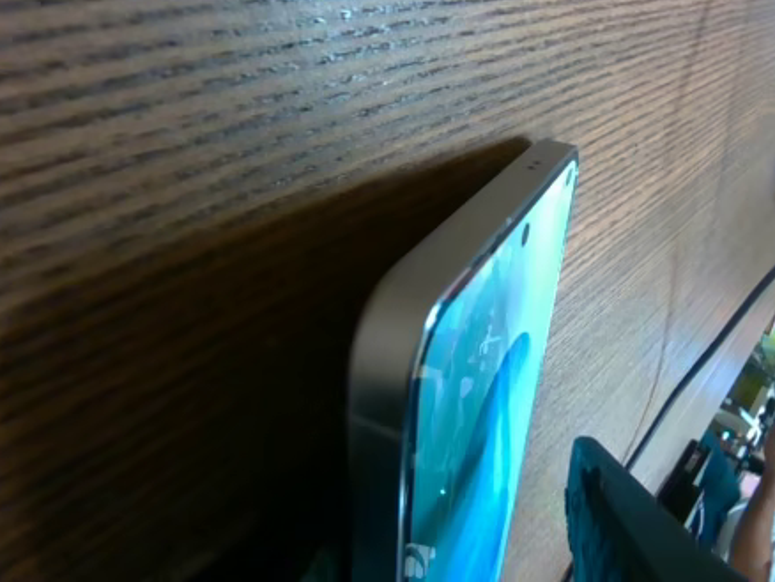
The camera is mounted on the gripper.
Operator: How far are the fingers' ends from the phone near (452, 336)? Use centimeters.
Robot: I estimate 4.3 centimeters.
